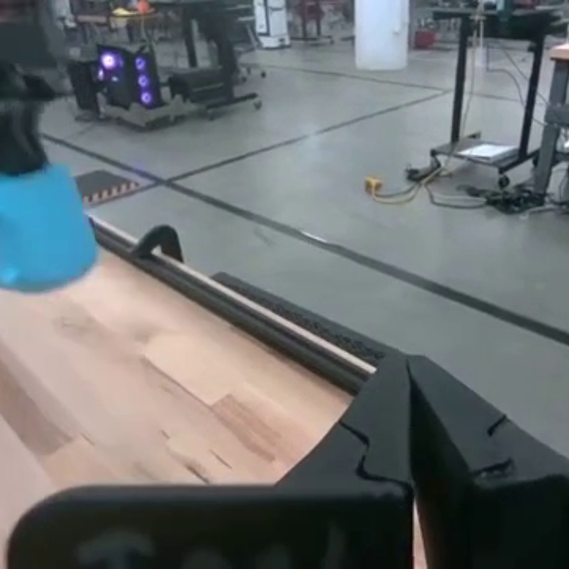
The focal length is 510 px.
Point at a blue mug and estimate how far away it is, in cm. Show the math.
Pixel: (19, 226)
Edges: (0, 175), (42, 291)
Size in the image = sqrt((42 - 0)^2 + (291 - 175)^2) = 123 px
True size: about 9.1 cm
Depth = focal length * true size / size in the image = 510 * 9.1 / 123 = 37.7 cm
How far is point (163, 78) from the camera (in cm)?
445.5
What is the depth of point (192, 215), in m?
2.888
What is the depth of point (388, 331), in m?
1.957
